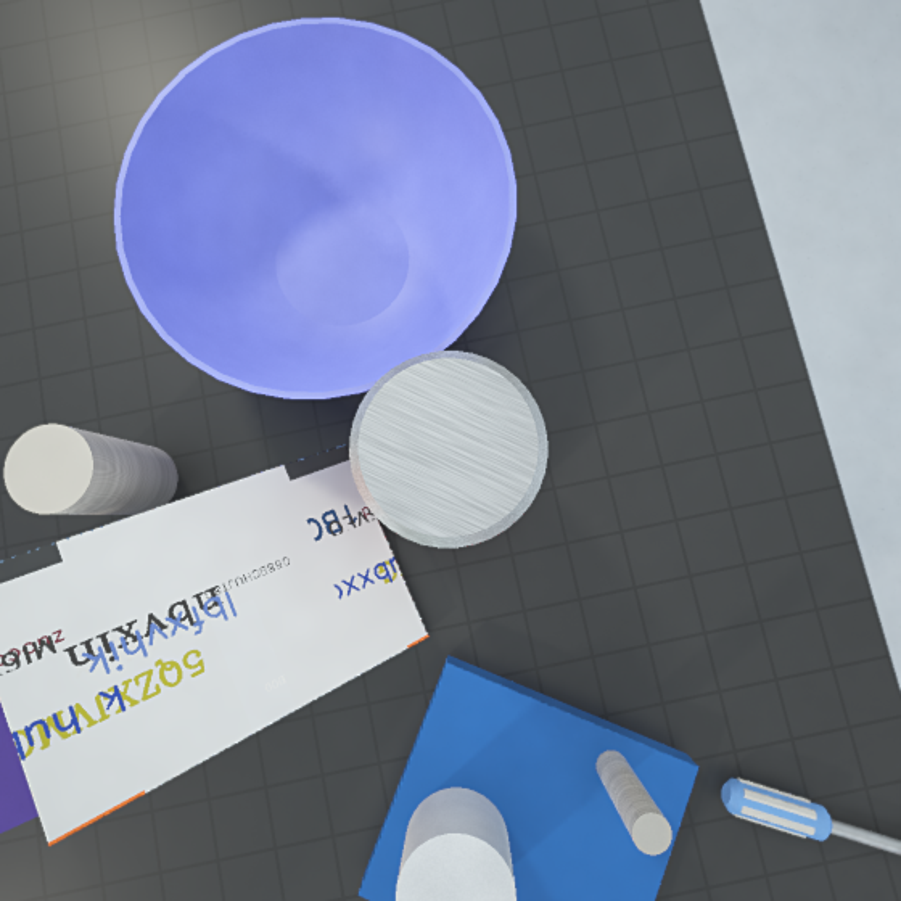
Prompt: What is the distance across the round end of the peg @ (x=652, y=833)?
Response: 0.6 in

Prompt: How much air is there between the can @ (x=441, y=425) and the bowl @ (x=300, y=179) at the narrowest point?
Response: 0.2 in

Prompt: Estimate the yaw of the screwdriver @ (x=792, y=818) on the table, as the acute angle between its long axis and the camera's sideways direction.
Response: 16 deg

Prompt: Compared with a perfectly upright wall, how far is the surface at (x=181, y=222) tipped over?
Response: 33 deg

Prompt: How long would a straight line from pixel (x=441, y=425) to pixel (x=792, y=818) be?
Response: 10.3 in

